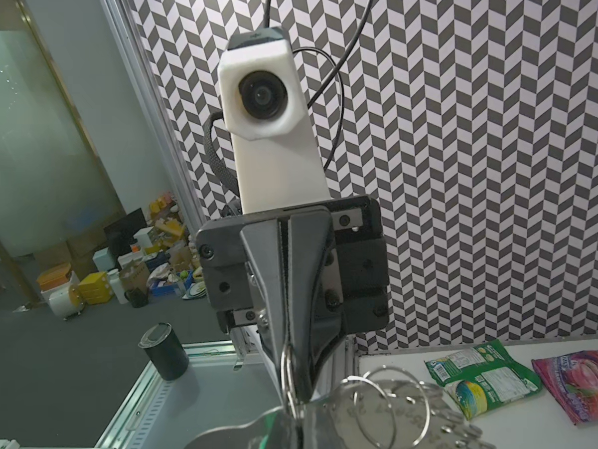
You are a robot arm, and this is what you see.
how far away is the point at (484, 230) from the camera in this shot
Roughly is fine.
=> approx. 639 mm
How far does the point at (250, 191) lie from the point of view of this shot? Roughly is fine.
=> approx. 177 mm
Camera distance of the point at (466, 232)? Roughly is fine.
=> approx. 643 mm
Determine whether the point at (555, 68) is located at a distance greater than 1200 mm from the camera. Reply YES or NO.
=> NO
